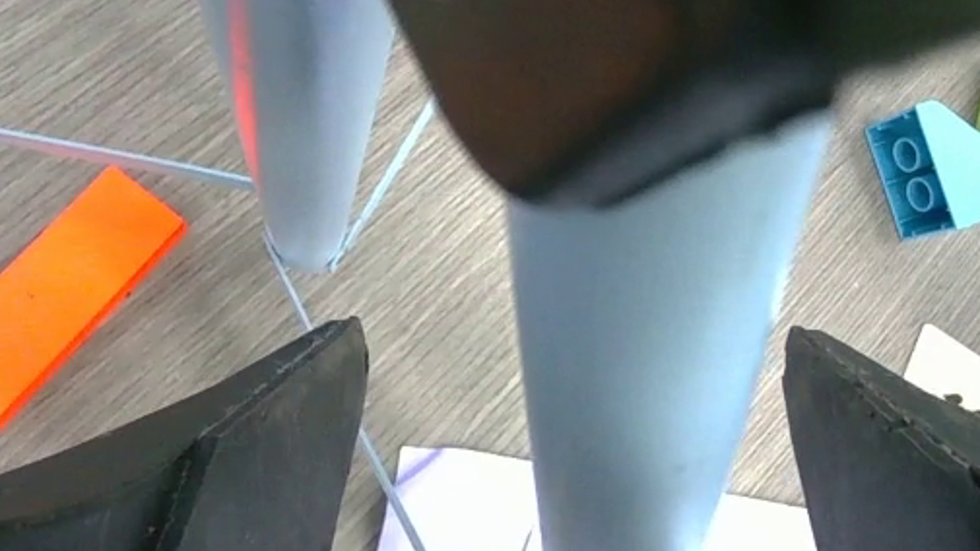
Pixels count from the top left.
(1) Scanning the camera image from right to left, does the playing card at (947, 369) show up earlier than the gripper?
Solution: Yes.
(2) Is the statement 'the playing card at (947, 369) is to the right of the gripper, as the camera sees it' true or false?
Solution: True.
